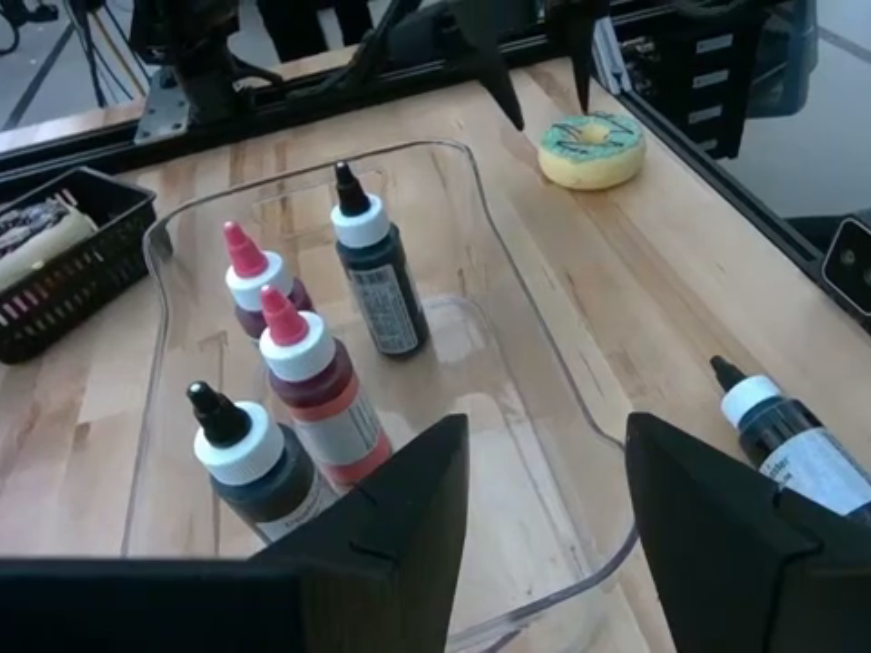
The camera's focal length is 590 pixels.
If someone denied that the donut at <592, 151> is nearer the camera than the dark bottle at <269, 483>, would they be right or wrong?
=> right
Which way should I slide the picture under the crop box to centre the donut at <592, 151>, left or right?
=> left
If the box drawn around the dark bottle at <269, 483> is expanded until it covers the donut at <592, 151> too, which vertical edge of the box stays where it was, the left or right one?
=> left
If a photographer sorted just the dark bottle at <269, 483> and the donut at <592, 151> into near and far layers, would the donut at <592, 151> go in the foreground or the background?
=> the background
